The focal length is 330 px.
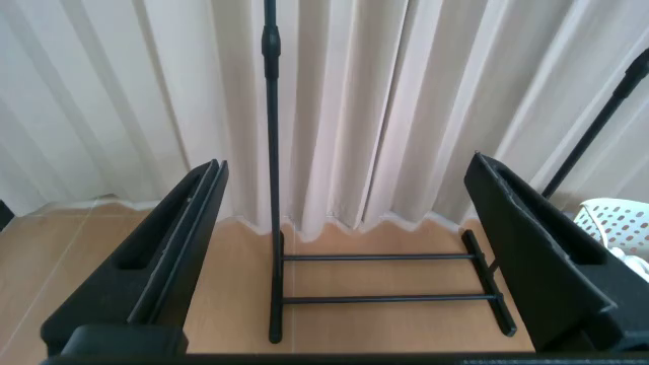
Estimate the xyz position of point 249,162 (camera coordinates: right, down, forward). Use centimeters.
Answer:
(-23.8, -6.9, 111.3)

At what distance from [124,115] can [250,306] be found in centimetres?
72.7

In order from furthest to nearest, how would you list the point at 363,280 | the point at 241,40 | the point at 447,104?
the point at 363,280 > the point at 447,104 > the point at 241,40

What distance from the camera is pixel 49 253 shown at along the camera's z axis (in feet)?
3.948

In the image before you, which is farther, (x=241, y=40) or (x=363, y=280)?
(x=363, y=280)

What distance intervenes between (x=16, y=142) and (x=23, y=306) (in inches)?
21.06

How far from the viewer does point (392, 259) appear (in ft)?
4.160

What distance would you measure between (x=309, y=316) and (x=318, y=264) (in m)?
0.206

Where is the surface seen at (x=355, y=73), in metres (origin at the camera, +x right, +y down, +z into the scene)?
(0.096, -0.307, 0.924)

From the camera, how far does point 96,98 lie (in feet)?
3.152

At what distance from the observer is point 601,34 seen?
34.70 inches

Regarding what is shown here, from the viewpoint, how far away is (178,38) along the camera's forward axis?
82.0 centimetres

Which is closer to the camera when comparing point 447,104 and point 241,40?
point 241,40

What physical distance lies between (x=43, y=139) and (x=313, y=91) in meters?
0.917

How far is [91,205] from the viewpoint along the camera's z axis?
134.4 centimetres

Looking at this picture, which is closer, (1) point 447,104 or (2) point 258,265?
(1) point 447,104

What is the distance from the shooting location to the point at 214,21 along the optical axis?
0.820 metres

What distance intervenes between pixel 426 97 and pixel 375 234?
23.47 inches

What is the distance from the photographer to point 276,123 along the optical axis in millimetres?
708

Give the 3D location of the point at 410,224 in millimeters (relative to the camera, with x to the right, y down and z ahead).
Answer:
(371, 172, 1378)

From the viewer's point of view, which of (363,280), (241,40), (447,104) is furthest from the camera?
(363,280)

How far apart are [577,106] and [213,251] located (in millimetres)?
1326

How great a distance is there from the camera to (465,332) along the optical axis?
3.537 ft
